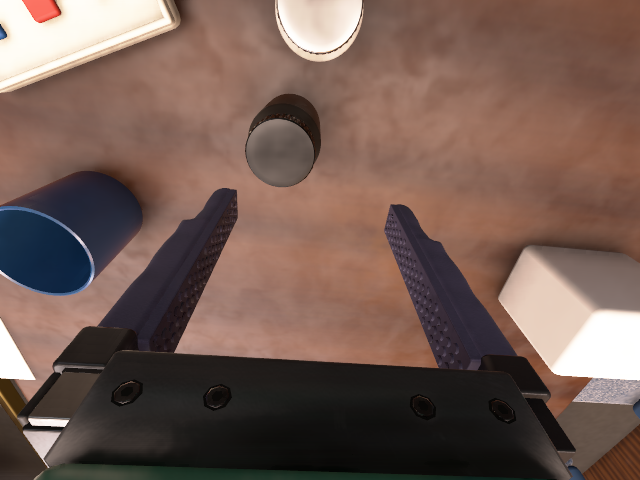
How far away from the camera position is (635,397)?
103.0 centimetres

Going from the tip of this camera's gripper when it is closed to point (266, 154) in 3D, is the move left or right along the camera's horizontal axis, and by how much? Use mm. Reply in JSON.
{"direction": "left", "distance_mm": 33}

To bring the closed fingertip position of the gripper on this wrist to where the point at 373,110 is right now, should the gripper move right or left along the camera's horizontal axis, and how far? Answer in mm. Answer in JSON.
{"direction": "right", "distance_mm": 54}

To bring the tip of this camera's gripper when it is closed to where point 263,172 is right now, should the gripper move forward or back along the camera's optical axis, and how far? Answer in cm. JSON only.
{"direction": "forward", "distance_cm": 4.7}

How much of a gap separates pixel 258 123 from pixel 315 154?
44 millimetres

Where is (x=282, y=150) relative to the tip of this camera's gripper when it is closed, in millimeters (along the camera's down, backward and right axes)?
(-44, -40, -22)

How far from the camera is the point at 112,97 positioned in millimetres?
285

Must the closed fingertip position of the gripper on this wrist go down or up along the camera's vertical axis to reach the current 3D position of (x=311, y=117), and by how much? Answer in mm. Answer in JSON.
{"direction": "up", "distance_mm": 75}

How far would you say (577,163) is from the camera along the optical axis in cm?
32.1

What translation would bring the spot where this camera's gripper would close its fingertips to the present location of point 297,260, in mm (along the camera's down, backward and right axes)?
(41, -213, -24)

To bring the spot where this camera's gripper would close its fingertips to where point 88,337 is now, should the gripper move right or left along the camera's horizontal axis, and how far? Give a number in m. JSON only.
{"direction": "left", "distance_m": 0.049}

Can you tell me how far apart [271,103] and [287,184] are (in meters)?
0.067

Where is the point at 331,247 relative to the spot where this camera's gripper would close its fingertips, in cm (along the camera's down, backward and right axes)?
(2.5, -20.4, 1.7)

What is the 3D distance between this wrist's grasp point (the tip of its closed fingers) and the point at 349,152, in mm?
166

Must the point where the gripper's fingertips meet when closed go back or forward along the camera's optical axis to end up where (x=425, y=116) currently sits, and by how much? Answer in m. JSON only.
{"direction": "forward", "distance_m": 0.128}

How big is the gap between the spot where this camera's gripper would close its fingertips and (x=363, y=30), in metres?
0.190

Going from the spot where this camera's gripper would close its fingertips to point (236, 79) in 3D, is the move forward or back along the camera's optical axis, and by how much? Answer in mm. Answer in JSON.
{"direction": "forward", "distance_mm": 111}

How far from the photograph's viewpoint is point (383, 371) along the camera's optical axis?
62 millimetres

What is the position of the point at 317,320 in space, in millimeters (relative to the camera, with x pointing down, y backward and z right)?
(113, -433, -4)

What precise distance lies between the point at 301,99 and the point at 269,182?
0.094 meters
